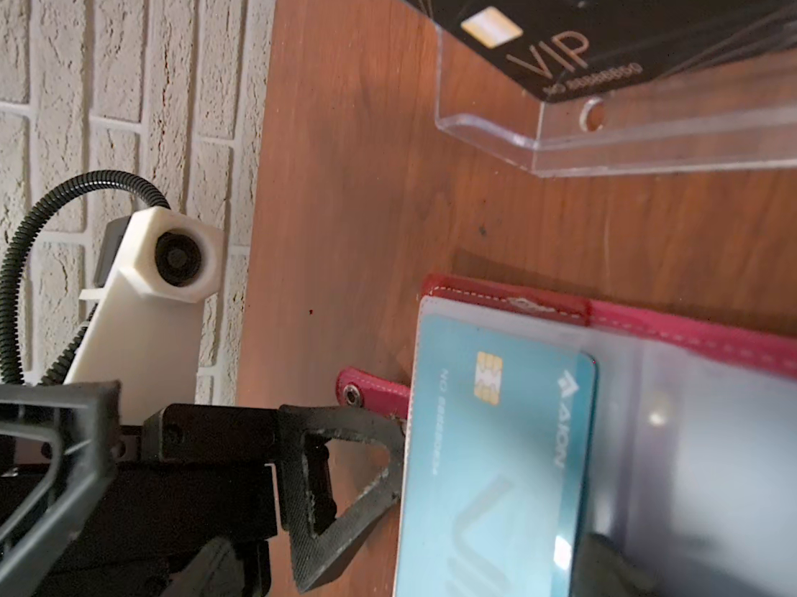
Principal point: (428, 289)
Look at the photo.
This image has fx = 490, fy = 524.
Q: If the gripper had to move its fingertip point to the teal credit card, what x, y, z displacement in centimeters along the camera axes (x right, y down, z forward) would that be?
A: (2.1, -3.0, 0.9)
